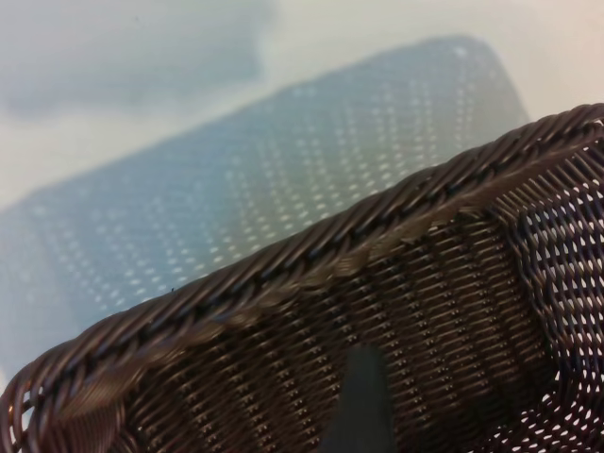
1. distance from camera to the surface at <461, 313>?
about 32.9 cm
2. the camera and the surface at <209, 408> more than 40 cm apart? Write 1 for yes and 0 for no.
0
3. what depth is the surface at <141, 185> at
about 30.2 cm
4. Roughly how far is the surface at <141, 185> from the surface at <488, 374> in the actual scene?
about 26.0 cm
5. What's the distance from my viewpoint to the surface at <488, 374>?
about 33.3 cm
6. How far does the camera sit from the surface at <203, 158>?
about 30.9 cm
